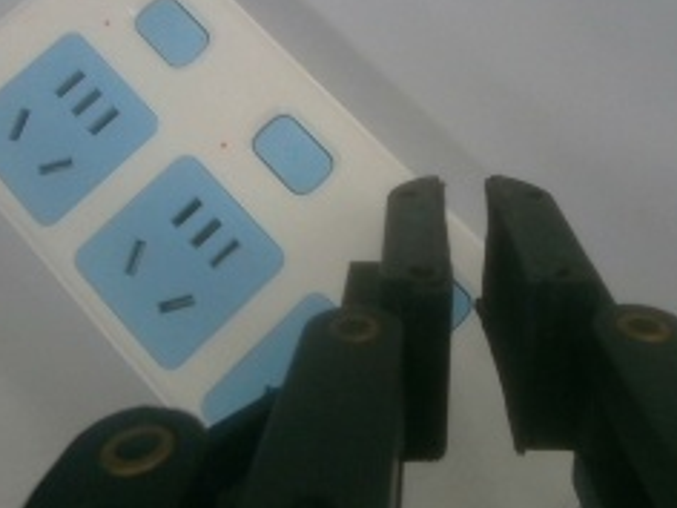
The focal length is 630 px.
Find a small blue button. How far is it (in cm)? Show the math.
Location: (170, 30)
Endpoints: (154, 48), (187, 16)
Apparent size = sqrt((187 - 154)^2 + (48 - 16)^2) = 46 px
True size ≈ 1.1 cm
Distance = focal length * true size / apparent size = 630 * 1.1 / 46 = 15.1 cm
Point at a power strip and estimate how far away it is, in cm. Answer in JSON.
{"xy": [187, 179], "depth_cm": 13.6}
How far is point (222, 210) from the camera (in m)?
0.14
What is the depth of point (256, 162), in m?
0.14
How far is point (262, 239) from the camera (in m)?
0.13
